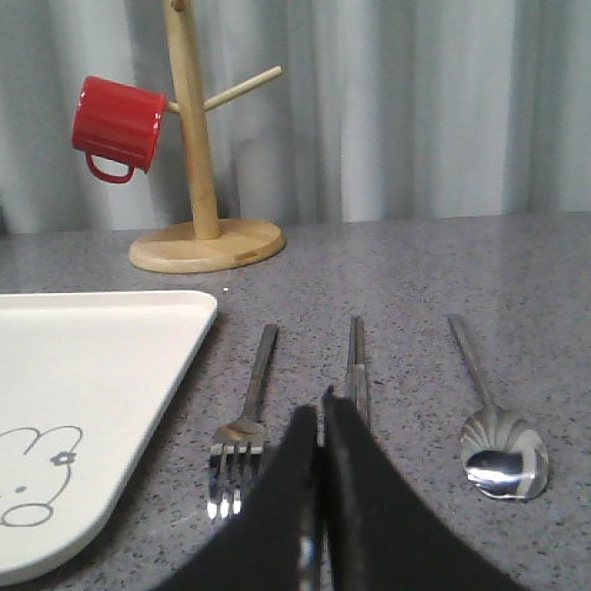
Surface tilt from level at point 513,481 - 29 degrees
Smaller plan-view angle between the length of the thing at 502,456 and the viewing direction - 13 degrees
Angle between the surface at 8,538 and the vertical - 87 degrees
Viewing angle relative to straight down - 68 degrees
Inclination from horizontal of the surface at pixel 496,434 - 13 degrees
